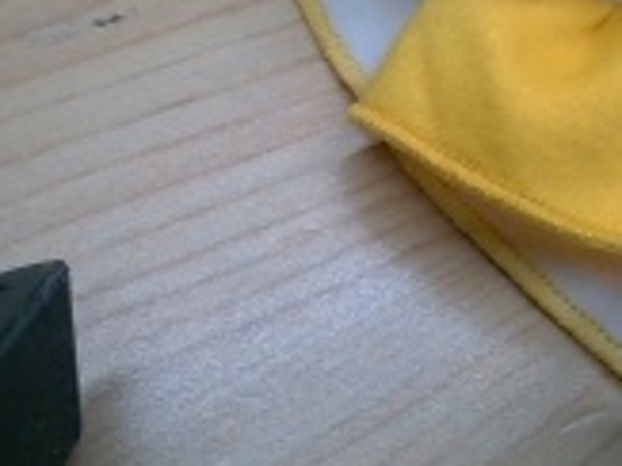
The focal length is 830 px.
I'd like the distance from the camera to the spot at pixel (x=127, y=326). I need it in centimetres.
11.0 cm
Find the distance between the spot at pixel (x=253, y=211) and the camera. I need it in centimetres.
12.0 cm
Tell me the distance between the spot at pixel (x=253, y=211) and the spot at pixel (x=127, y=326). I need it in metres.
0.025 m
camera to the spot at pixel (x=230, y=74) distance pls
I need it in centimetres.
13.3 cm
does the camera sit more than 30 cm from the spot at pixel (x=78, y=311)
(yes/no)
no
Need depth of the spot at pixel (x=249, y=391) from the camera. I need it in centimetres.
10.6 cm
